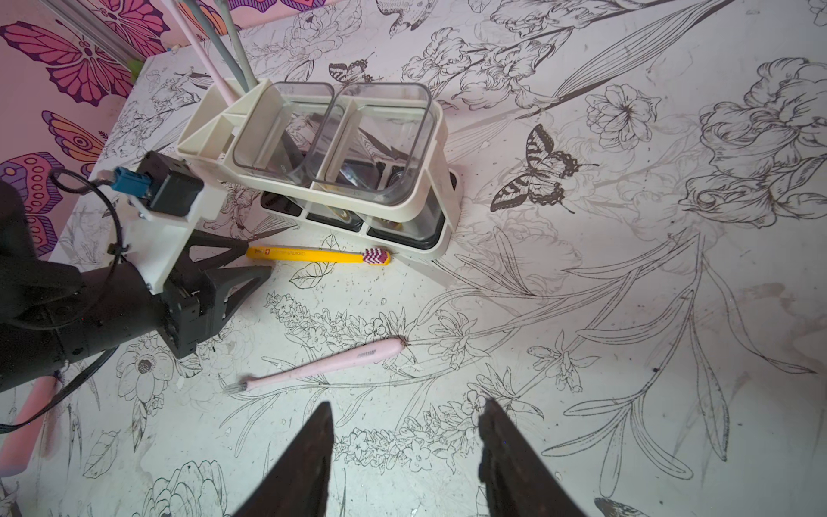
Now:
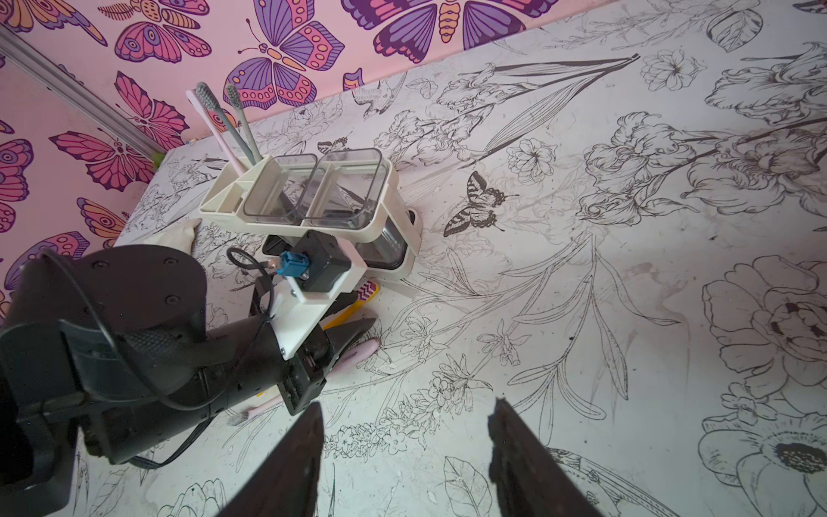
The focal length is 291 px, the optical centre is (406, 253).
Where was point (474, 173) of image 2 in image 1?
[538, 128]
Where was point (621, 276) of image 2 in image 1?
[736, 297]
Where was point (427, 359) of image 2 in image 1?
[461, 365]
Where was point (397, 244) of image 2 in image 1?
[432, 217]
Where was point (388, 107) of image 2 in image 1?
[423, 21]
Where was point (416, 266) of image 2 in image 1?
[452, 246]
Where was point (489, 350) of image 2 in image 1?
[543, 368]
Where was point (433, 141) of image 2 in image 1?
[483, 76]
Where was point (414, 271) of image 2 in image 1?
[449, 252]
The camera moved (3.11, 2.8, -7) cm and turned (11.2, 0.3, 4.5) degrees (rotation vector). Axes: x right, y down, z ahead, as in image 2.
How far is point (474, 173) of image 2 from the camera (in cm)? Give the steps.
Same point in image 1: (538, 128)
Lens distortion: small
With the camera's turn undone = (538, 128) rotated by (-11.2, -0.3, -4.5) degrees = (520, 182)
Parallax in x = 520 - 474 = 46 px
Pixels from centre = 520 - 406 = 114 px
Depth = (focal length * move right - pixels from centre * move ahead) / parallax = (291 * 3.11 - 114 * (-7)) / 46 = (905.01 - (-798)) / 46 = 1703.01 / 46 = 37.0 cm
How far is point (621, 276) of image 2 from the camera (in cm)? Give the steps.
Same point in image 1: (736, 297)
Lens distortion: small
With the camera's turn undone = (736, 297) rotated by (-11.2, -0.3, -4.5) degrees = (751, 330)
Parallax in x = 751 - 621 = 130 px
Pixels from centre = 751 - 406 = 345 px
Depth = (focal length * move right - pixels from centre * move ahead) / parallax = (291 * 3.11 - 345 * (-7)) / 130 = (905.01 - (-2415)) / 130 = 3320.01 / 130 = 25.5 cm
